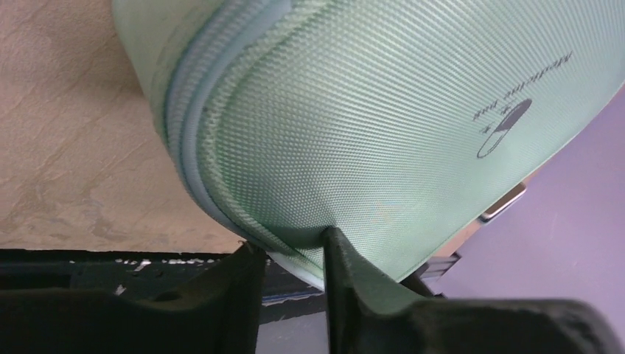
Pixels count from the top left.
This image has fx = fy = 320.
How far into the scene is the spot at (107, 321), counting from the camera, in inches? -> 1.3 in
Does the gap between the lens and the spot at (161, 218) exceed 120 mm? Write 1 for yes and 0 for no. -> 1
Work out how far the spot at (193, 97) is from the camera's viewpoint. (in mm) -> 73 mm
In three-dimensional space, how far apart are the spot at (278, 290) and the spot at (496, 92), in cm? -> 30.1 cm
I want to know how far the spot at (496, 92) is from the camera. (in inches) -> 5.4 in
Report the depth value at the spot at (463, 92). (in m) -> 0.124 m
